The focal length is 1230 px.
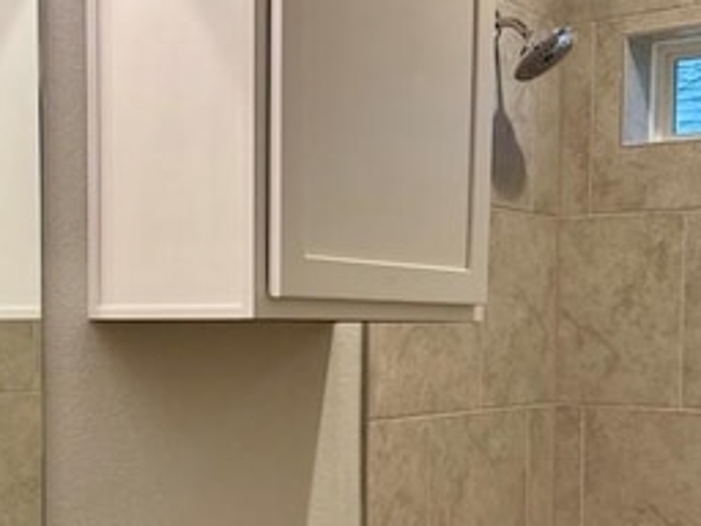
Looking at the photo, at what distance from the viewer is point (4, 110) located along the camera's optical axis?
149 cm

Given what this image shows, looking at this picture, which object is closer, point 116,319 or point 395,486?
point 116,319

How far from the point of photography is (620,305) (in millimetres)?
2760

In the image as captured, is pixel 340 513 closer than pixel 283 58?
No

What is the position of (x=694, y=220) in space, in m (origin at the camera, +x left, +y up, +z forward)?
(-0.73, 0.09, 2.68)

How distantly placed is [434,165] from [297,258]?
1.13ft

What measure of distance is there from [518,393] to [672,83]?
0.77 metres

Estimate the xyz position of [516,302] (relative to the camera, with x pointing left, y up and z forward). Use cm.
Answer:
(-35, -9, 267)

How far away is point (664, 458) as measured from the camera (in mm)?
2692

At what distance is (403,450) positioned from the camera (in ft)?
7.49

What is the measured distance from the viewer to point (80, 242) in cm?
160

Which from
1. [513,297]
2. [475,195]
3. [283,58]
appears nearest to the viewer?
[283,58]

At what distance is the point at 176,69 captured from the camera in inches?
60.2

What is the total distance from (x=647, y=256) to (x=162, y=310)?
1.49 m

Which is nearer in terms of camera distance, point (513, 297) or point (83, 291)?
point (83, 291)

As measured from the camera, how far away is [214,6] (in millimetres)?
1497

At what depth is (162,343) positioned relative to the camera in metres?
1.72

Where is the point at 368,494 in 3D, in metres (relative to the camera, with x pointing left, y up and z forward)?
(-0.03, -0.42, 2.18)

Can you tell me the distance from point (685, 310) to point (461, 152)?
3.46 ft

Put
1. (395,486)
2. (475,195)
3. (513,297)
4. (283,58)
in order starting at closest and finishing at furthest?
(283,58)
(475,195)
(395,486)
(513,297)

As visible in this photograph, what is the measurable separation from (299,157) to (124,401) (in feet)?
1.40

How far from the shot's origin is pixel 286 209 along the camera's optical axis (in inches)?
58.0

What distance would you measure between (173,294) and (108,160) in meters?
0.21
